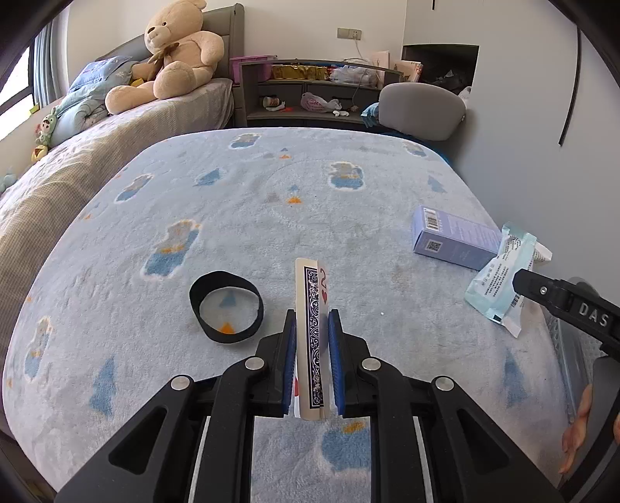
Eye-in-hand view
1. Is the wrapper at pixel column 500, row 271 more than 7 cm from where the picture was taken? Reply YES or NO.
YES.
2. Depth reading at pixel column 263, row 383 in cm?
7.2 cm.
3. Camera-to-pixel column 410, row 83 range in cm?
58.6 cm.
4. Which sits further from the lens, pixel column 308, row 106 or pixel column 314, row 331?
Pixel column 308, row 106.
